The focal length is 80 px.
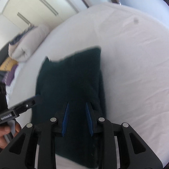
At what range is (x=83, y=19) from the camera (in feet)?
1.936

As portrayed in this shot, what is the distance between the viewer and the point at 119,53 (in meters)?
0.229

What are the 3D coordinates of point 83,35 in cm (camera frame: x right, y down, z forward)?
(-0.1, -28.3, 40.5)

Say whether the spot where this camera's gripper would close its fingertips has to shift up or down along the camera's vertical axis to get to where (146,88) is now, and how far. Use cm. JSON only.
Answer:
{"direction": "up", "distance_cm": 3.0}

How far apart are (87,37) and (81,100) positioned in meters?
0.343

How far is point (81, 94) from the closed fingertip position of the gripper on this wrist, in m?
0.067

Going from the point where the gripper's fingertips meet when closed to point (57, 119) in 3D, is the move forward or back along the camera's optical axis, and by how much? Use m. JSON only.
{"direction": "back", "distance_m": 0.052}

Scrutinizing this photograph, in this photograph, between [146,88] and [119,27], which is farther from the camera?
[119,27]

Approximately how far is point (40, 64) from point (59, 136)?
2.022 ft

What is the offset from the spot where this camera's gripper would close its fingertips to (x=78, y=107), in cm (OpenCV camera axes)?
(-0.4, 1.5, 5.4)

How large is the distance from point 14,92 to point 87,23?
1.060 m

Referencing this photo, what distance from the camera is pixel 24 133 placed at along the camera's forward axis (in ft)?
0.162

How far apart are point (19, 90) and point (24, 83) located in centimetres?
13.0

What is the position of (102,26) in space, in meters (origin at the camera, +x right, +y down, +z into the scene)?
(0.107, -0.318, 0.351)

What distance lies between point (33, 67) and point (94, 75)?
64.6cm

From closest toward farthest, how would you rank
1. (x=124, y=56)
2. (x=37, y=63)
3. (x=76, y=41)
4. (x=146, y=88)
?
(x=146, y=88) → (x=124, y=56) → (x=76, y=41) → (x=37, y=63)

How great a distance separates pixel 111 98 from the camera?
0.622ft

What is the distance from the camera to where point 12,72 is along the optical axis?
2.926ft

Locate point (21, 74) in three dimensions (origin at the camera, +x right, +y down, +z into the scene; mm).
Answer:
(-847, -140, 841)

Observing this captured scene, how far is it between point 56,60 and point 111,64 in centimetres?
31.0

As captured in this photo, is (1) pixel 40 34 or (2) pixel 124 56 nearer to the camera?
(2) pixel 124 56

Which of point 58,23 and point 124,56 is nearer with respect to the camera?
point 124,56

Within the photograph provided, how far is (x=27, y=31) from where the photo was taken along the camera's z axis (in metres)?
0.831

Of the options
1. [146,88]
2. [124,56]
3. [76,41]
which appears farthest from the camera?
[76,41]

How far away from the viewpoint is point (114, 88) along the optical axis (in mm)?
198

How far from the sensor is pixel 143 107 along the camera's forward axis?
139mm

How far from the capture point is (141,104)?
144mm
